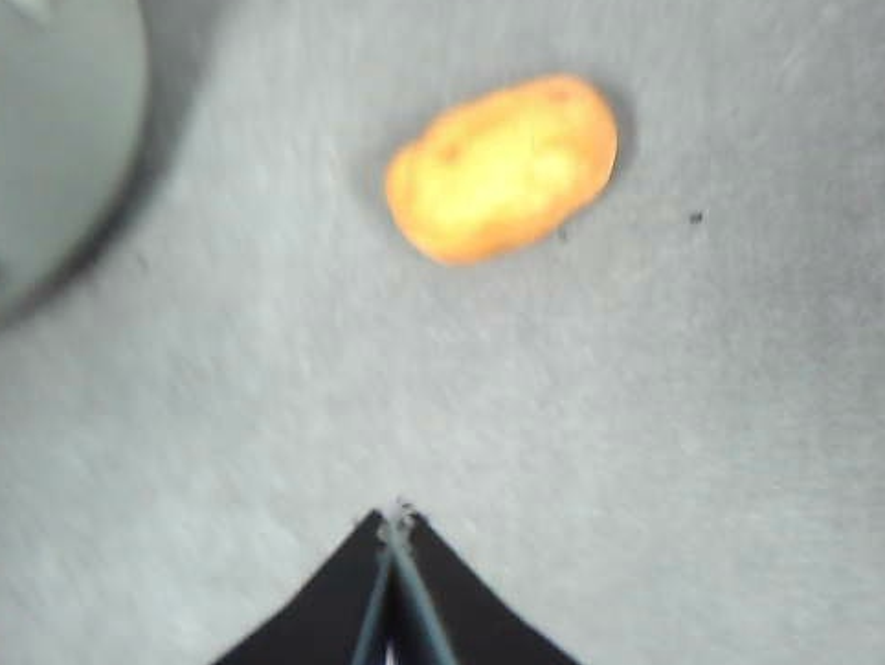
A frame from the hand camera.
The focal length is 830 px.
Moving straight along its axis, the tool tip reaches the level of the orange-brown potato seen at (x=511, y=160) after 0.200 m.
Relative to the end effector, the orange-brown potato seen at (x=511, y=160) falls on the right.
